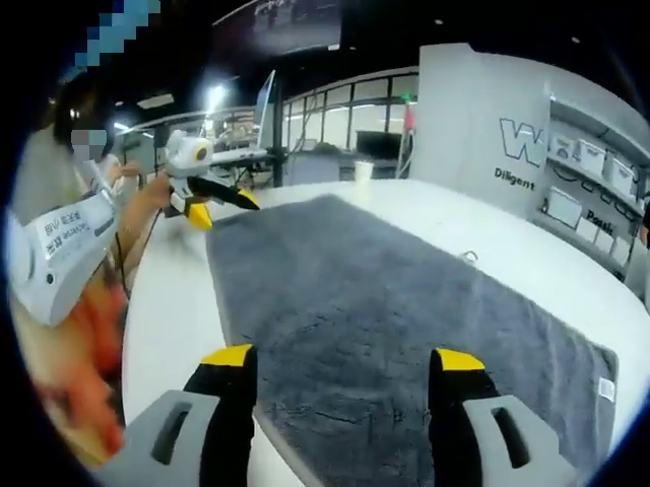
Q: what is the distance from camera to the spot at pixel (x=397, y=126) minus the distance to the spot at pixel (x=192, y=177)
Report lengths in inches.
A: 115.7 inches.
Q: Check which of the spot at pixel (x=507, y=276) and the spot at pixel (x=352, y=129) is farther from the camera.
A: The spot at pixel (x=352, y=129).
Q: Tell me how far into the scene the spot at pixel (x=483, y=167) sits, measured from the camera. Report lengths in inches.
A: 77.5 inches.
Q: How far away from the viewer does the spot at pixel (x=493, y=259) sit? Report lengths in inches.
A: 12.9 inches.
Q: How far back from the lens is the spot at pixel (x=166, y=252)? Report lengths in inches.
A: 11.3 inches.
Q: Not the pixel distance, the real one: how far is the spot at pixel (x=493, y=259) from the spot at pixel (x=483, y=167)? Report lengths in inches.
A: 95.2 inches.
